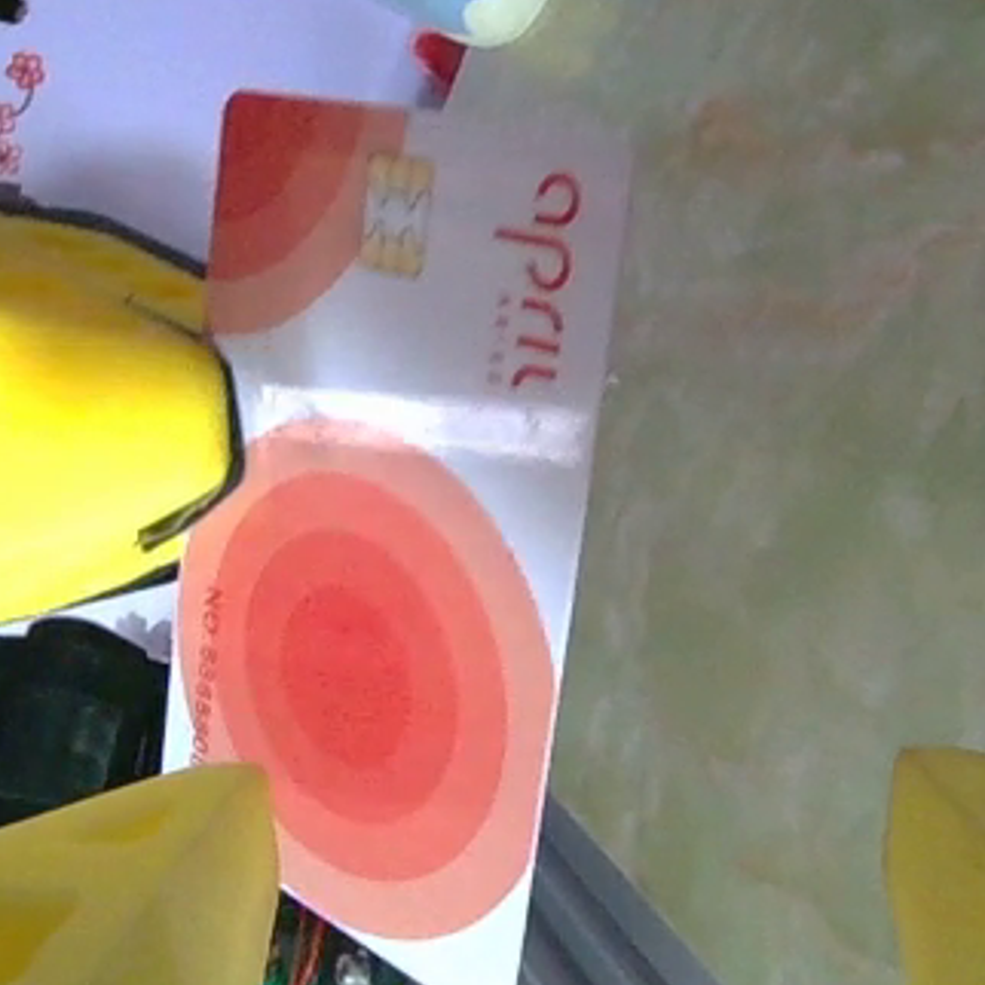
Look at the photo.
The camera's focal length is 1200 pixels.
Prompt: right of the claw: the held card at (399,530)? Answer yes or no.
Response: no

